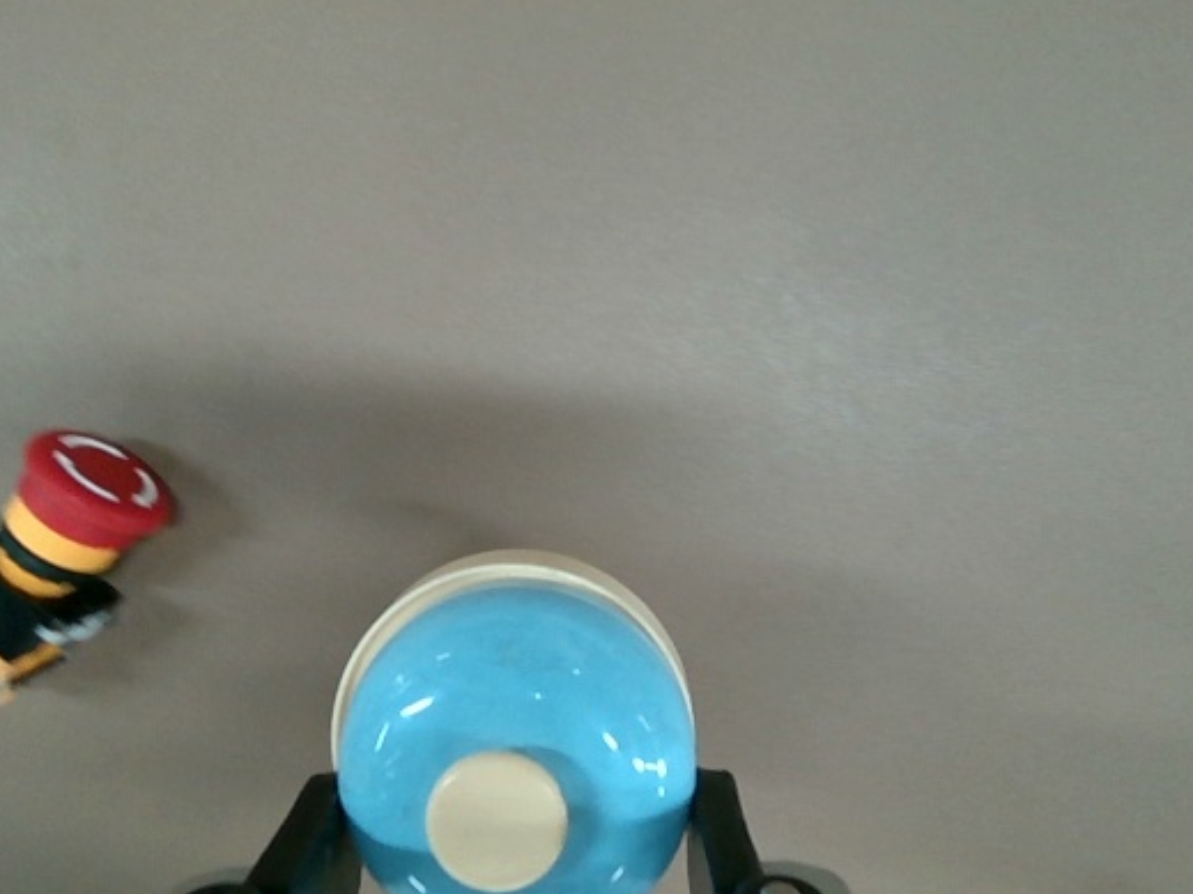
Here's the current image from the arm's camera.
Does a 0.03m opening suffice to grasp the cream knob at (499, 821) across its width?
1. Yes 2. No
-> 1
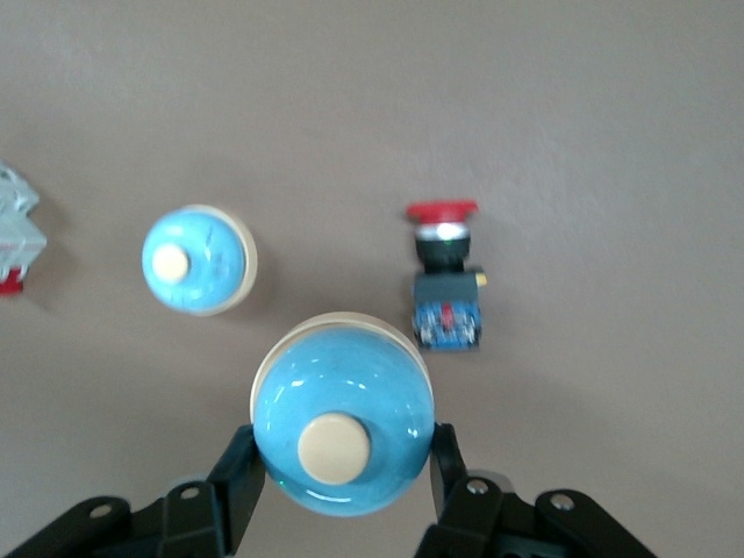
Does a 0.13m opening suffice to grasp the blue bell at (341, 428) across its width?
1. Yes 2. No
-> 1
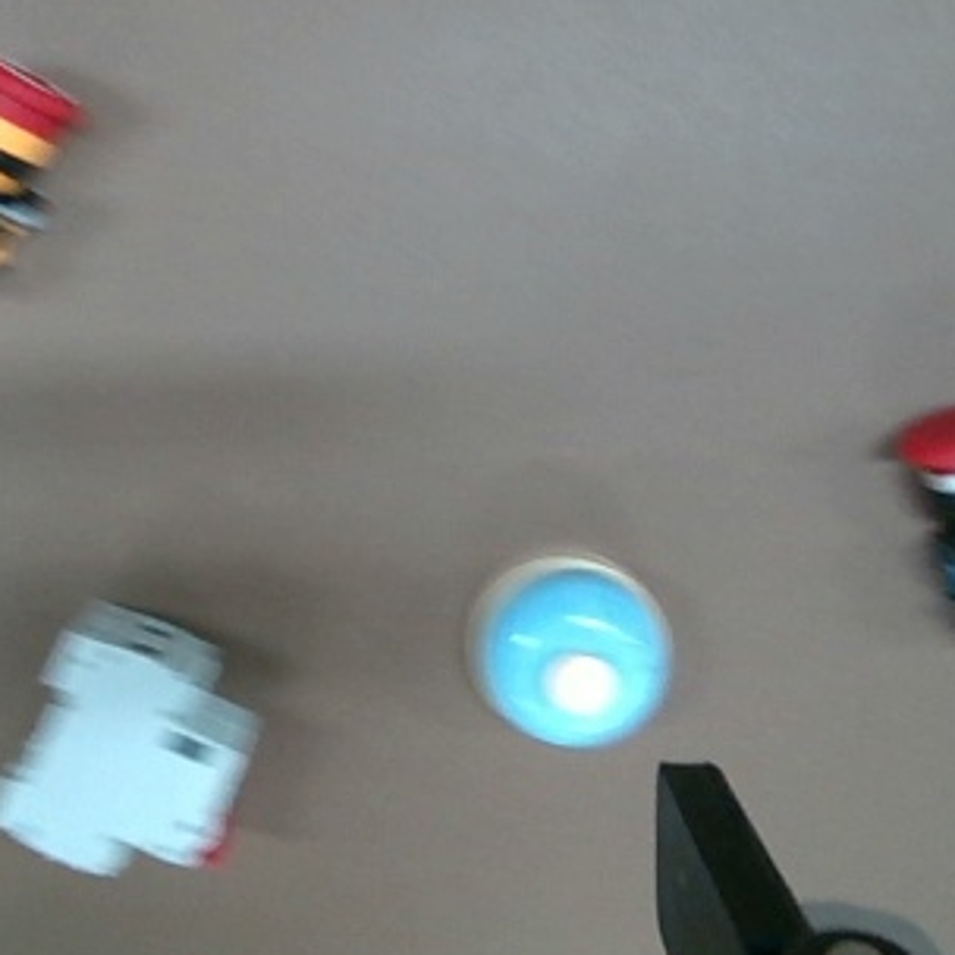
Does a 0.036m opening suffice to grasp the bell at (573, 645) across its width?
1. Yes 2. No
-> 2
